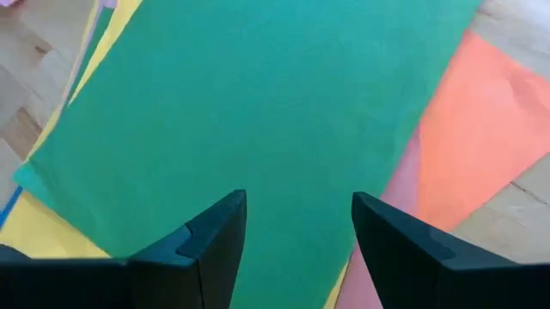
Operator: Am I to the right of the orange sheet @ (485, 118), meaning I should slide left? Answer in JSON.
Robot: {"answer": false}
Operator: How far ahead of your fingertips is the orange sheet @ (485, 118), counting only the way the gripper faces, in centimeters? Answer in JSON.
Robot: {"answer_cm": 5.9}
